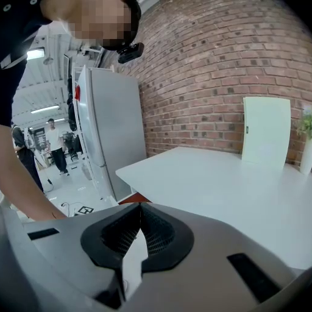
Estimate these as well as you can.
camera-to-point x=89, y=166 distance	103 centimeters.
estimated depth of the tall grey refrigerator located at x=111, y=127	70 centimeters.
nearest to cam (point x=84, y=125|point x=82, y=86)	Point x=82, y=86.
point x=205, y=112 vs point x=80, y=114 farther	Point x=80, y=114.
